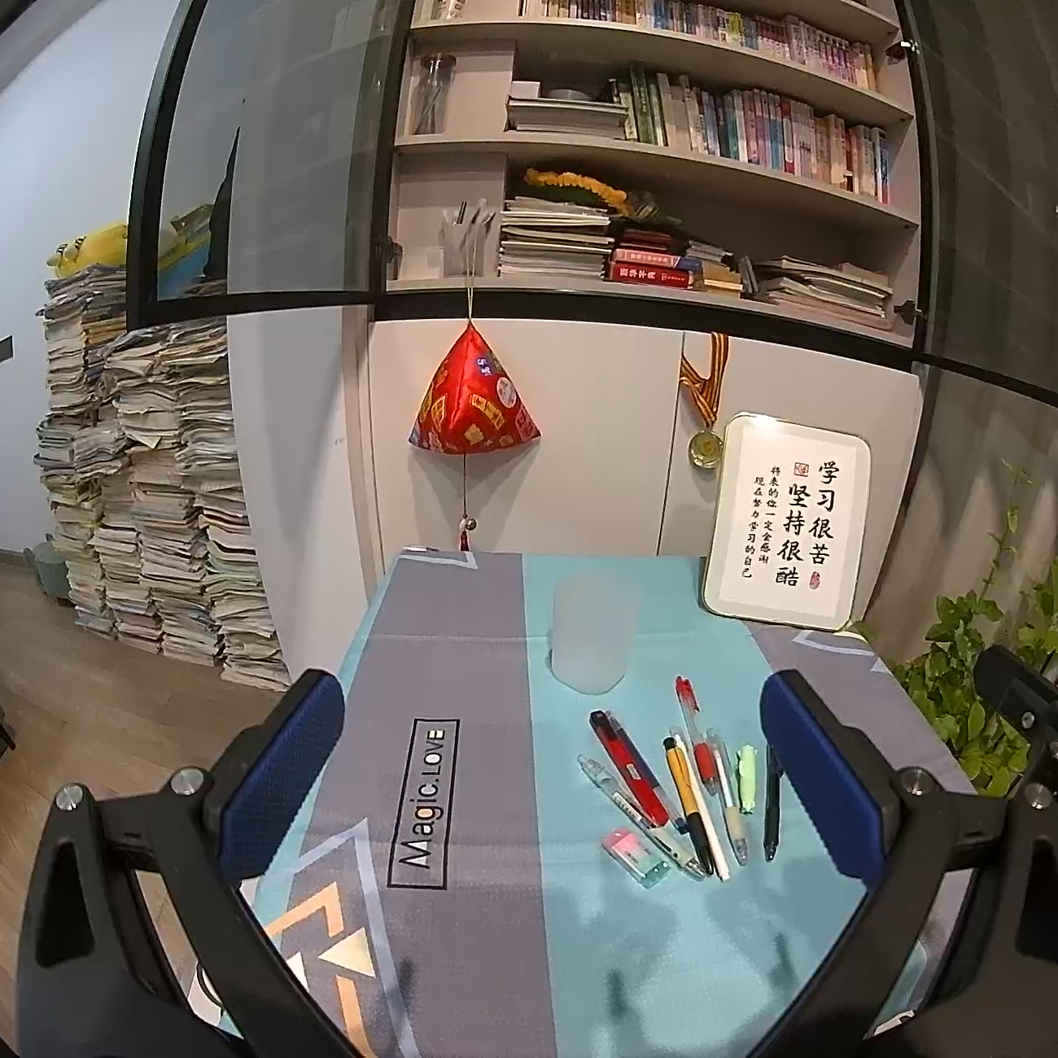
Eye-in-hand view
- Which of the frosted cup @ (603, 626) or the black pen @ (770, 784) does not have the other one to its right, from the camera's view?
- the black pen
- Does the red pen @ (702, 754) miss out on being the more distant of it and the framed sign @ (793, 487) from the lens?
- yes
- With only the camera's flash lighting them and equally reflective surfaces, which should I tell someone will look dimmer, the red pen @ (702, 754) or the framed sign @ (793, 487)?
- the framed sign
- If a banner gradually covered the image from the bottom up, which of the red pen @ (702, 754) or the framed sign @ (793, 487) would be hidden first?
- the red pen
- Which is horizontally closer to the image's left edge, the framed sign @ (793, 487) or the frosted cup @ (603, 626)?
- the frosted cup
